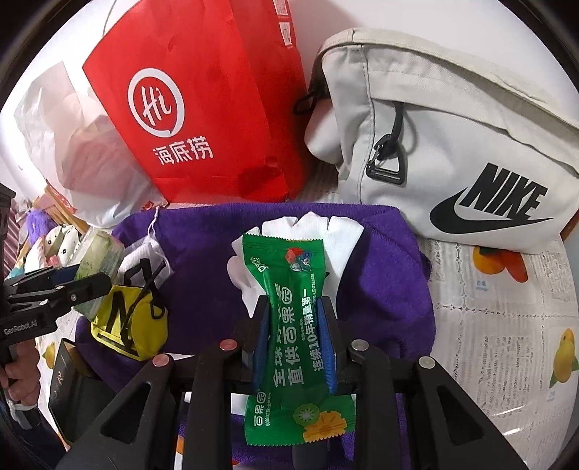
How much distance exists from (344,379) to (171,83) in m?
0.24

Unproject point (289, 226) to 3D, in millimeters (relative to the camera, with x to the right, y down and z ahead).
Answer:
(-3, -13, 153)

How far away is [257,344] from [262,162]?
167mm

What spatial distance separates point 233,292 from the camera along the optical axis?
0.19 meters

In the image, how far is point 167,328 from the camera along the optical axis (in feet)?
0.59

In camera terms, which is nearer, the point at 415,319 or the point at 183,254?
the point at 415,319

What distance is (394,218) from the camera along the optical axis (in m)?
0.16

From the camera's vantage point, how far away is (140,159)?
238 millimetres

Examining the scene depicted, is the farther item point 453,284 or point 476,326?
point 453,284

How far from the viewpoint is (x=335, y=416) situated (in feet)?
0.27

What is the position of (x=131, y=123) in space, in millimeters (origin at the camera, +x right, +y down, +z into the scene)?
(-192, -145, 181)

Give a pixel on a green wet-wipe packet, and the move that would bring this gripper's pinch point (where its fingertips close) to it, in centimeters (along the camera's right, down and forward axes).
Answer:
(293,325), offset (-0.1, 0.5, -2.0)

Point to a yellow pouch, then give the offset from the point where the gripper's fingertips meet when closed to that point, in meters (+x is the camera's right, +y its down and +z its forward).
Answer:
[127,325], offset (-0.166, 0.042, 0.035)

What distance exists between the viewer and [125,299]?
0.18 metres

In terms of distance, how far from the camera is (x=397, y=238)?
0.496 ft

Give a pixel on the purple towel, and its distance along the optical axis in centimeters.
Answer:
[391,282], 13.9 centimeters

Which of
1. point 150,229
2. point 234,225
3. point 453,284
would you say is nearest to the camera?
point 453,284

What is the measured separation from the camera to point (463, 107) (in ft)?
0.32

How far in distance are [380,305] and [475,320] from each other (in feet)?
0.34

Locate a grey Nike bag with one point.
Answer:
(452, 145)

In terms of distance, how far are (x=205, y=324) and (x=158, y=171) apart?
0.21 metres

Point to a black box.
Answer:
(69, 380)
